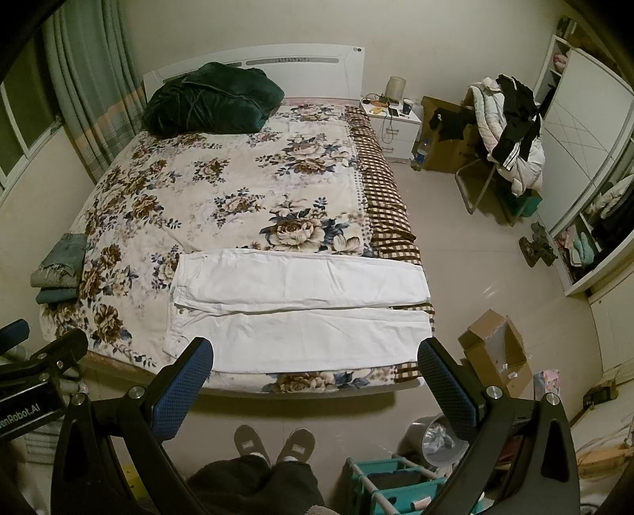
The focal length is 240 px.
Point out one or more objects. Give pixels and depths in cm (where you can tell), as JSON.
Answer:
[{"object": "bin", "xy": [440, 440], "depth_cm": 87.5}, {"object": "teal rack", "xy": [396, 487]}, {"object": "cardboard box", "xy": [499, 353], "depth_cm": 111.5}]

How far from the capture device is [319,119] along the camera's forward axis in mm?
1502

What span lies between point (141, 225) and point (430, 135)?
7.506ft

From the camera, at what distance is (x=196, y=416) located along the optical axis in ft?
3.21

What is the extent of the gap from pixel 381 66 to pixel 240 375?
244.6 cm

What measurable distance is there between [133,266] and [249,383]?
70.6cm

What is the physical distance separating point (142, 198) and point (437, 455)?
2038mm

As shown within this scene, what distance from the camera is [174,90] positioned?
4.052 ft

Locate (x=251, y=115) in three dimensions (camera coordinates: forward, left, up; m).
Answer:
(1.348, 0.428, 1.017)

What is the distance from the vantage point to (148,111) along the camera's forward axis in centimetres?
135.9

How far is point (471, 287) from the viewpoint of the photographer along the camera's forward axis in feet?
4.89

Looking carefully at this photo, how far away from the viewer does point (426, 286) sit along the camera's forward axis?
0.84 metres

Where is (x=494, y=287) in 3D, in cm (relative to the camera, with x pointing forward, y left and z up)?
(149.1, -135.8, -14.4)

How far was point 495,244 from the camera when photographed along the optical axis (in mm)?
1697

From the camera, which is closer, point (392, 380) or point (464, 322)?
point (392, 380)

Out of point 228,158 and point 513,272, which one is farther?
point 513,272

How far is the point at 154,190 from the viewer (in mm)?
1069
